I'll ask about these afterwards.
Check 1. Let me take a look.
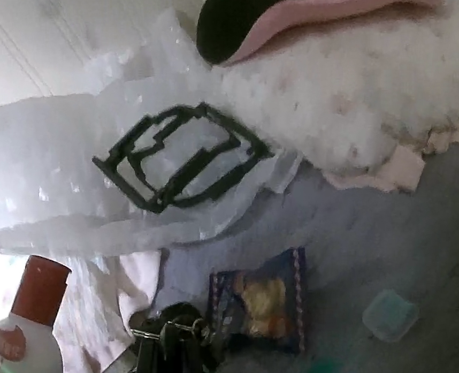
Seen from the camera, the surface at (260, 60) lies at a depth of thirty-seven centimetres.
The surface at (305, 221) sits thirty centimetres from the camera.
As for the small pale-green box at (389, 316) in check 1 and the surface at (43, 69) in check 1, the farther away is the surface at (43, 69) in check 1.
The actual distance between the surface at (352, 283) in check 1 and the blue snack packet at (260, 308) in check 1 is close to eight centimetres.
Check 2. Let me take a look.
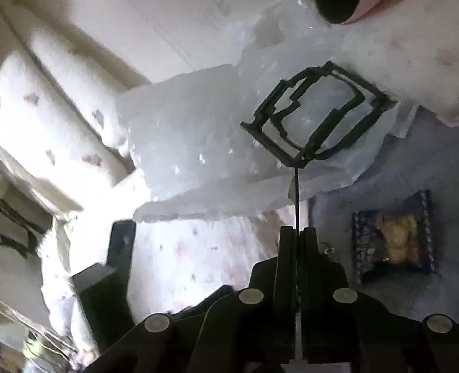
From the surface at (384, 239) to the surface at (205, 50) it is forty-nine centimetres.
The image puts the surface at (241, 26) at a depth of forty-eight centimetres.
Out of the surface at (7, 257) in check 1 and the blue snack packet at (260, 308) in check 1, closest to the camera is the blue snack packet at (260, 308) in check 1.
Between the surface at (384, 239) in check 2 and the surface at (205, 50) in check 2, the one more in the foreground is the surface at (384, 239) in check 2.
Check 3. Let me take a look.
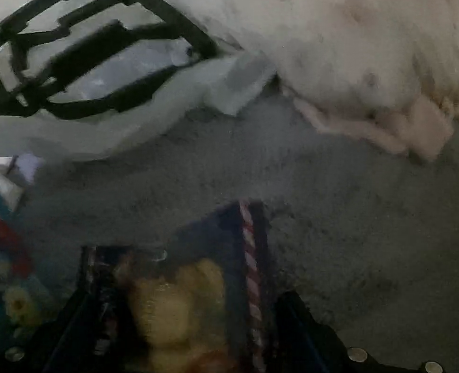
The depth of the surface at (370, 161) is sixteen centimetres.
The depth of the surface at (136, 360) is eight centimetres.
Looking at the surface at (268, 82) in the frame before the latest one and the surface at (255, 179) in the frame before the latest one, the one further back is the surface at (268, 82) in the frame before the latest one.
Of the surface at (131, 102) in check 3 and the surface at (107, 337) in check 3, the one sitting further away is the surface at (131, 102) in check 3.
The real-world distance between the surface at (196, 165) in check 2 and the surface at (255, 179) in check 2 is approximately eight centimetres.
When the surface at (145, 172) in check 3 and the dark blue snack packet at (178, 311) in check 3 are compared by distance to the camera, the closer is the dark blue snack packet at (178, 311) in check 3.
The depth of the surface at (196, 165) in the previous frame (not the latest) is thirty-eight centimetres.
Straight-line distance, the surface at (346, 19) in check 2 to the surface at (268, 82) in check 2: fourteen centimetres.
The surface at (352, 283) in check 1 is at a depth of twenty-four centimetres.
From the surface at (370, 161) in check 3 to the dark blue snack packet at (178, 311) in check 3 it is fourteen centimetres.
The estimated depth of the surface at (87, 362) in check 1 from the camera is twenty-three centimetres.
